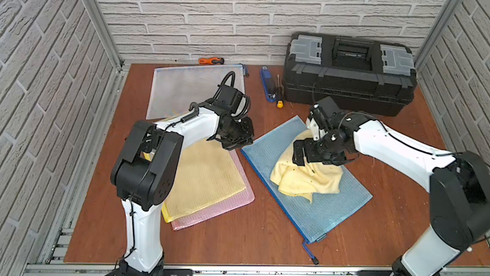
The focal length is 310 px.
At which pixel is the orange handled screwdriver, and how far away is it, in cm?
(212, 60), 123.1 cm
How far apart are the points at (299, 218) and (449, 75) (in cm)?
71.3
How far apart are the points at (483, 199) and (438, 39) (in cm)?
79.9
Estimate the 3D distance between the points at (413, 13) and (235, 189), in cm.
85.2
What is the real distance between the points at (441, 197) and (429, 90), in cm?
85.6
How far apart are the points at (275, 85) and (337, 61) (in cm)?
22.1
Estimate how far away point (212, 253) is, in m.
0.812
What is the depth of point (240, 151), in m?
0.976
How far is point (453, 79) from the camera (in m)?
1.055
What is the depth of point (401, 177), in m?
0.941
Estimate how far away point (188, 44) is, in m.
1.207
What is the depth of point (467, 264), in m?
0.800
